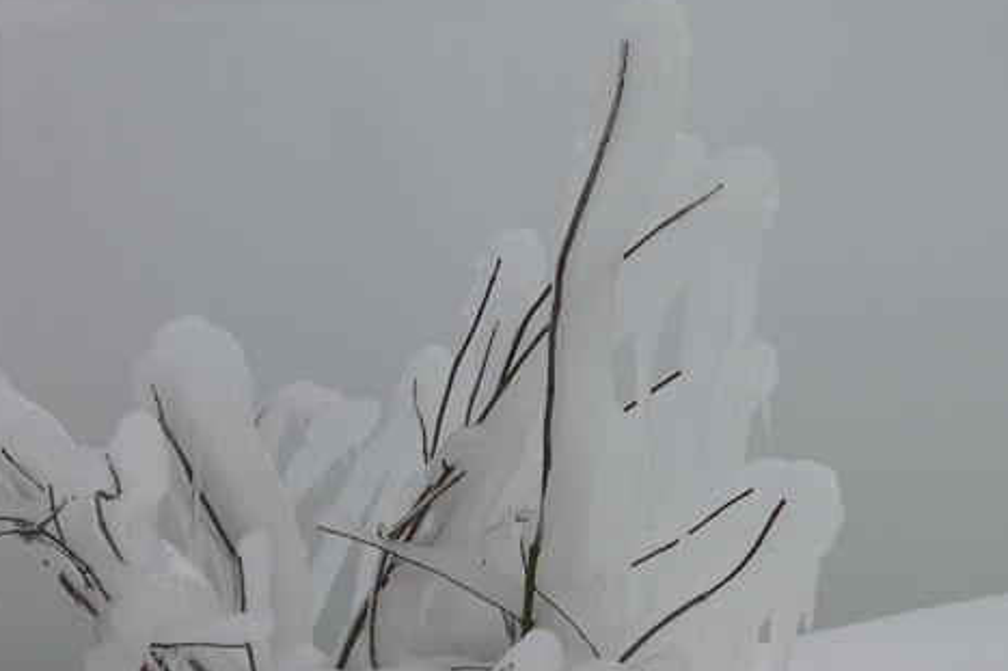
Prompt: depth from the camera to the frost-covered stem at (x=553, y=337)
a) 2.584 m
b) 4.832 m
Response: a)

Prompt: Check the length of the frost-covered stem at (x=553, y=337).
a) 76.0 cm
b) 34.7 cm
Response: a)

